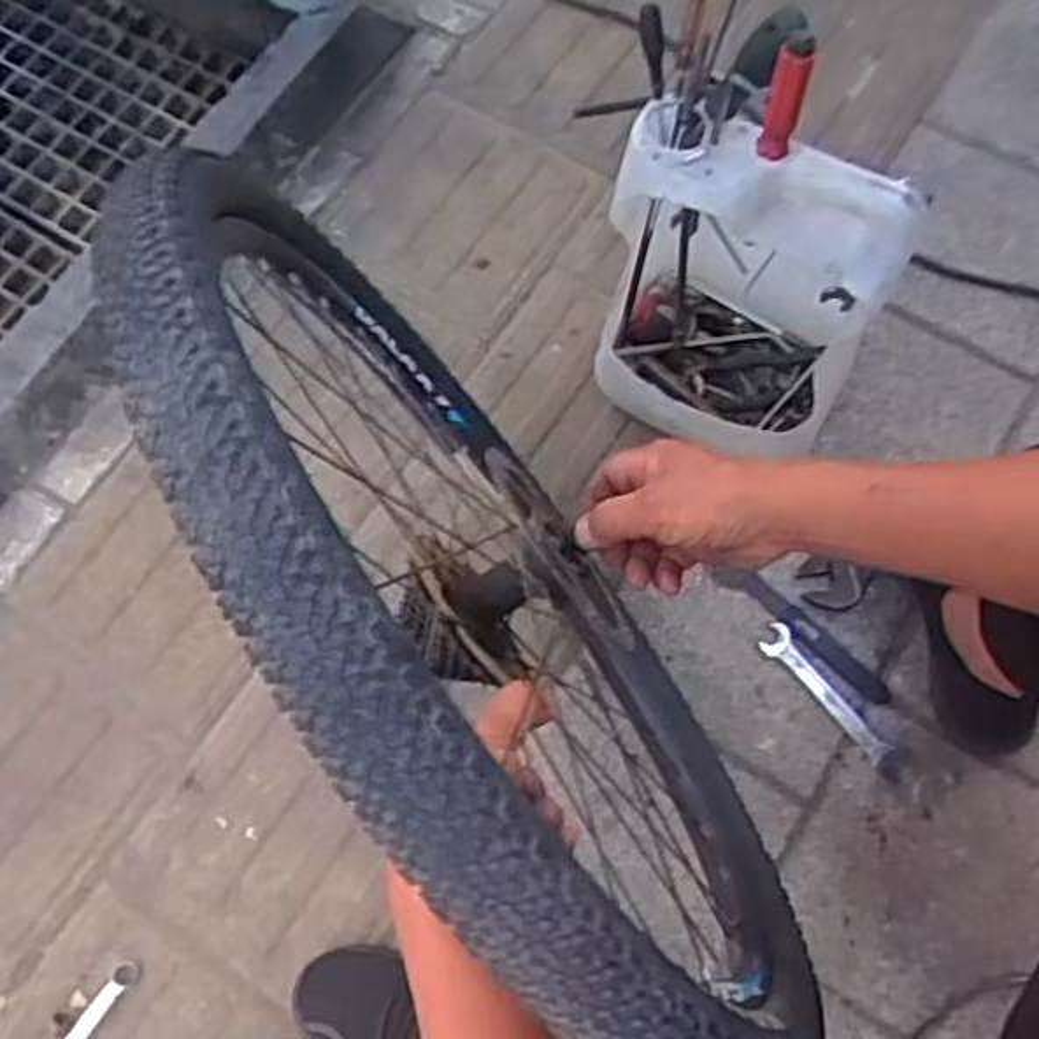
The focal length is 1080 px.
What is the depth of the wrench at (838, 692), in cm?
99.5
